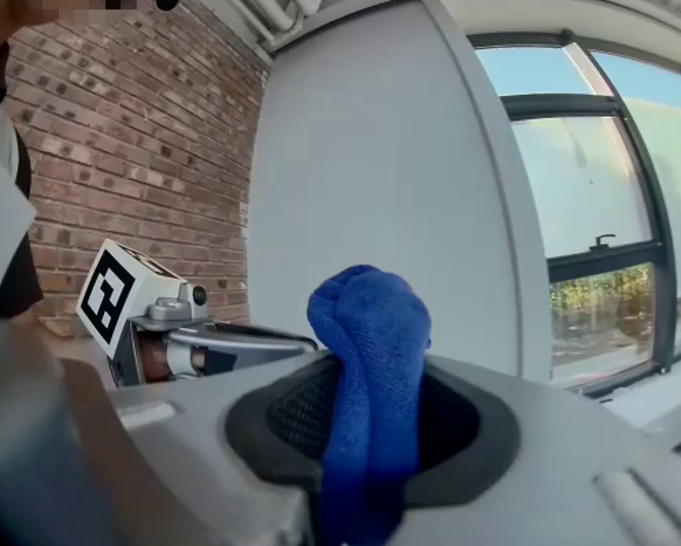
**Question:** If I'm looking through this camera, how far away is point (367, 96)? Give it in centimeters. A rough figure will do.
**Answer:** roughly 68 cm

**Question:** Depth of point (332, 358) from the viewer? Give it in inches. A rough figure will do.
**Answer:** roughly 4 in

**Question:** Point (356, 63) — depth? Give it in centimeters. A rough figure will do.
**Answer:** roughly 71 cm

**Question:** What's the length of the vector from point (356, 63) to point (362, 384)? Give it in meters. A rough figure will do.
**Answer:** roughly 1.22 m

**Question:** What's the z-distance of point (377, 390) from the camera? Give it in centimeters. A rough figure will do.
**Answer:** roughly 9 cm

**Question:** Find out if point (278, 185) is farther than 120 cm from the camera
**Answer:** no

